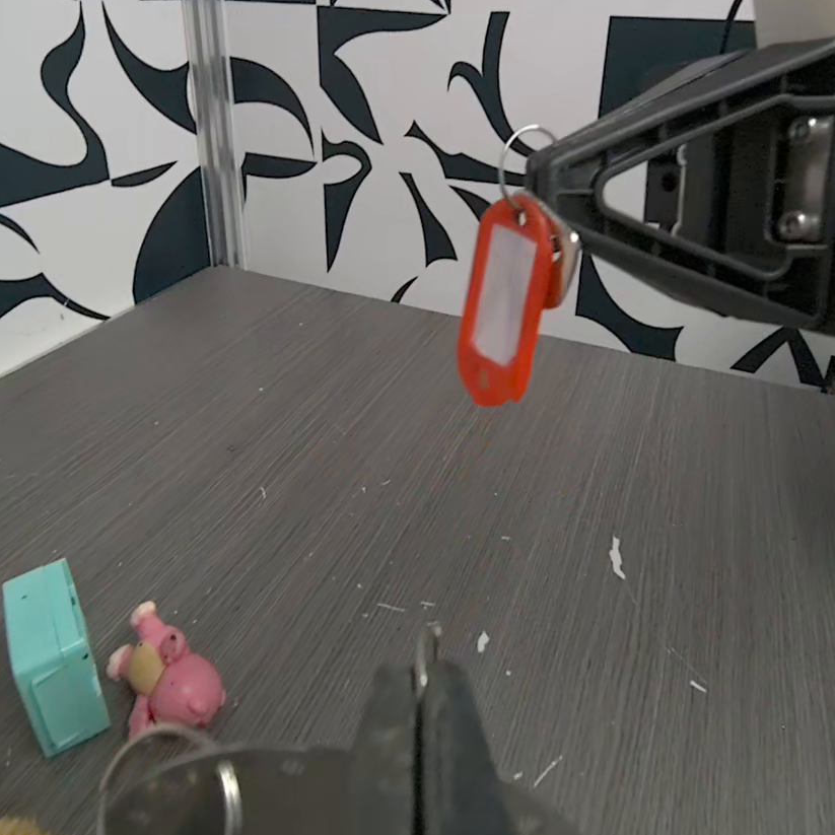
**Let me know the depth of the red tag. A rough figure will do.**
Approximately 15 cm.

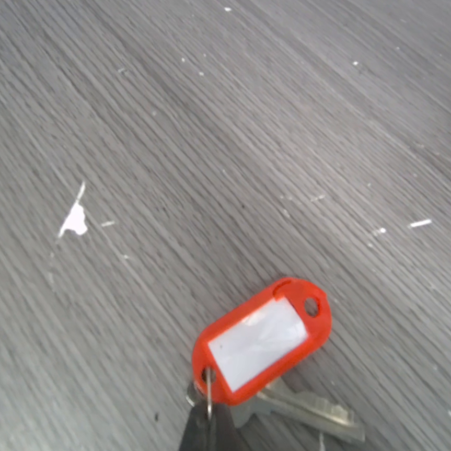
**Let me know the depth of the red tag. A rough figure will do.**
Approximately 10 cm.

